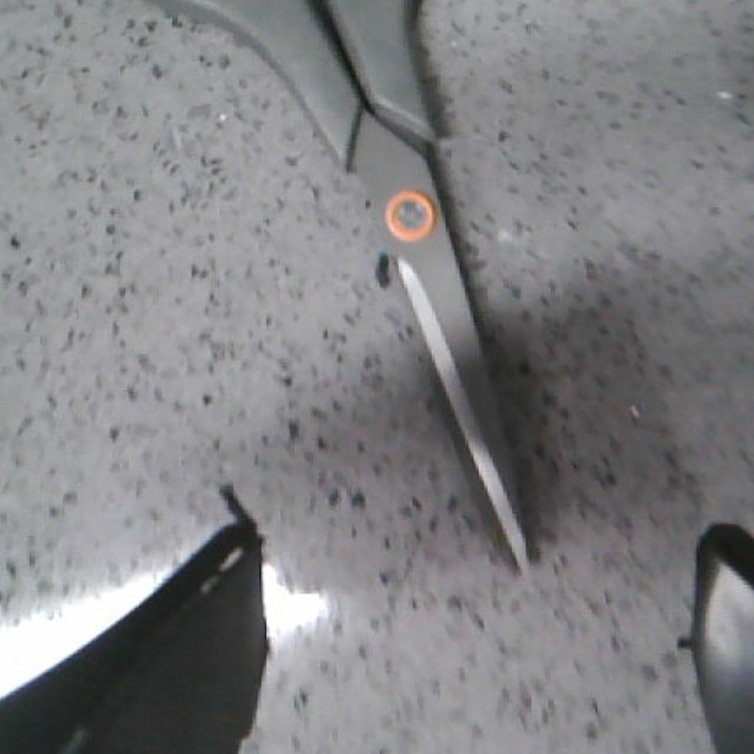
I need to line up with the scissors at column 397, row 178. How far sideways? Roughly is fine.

Should be 2 cm left.

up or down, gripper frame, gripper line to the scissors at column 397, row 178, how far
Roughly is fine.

Jog 4 cm up.

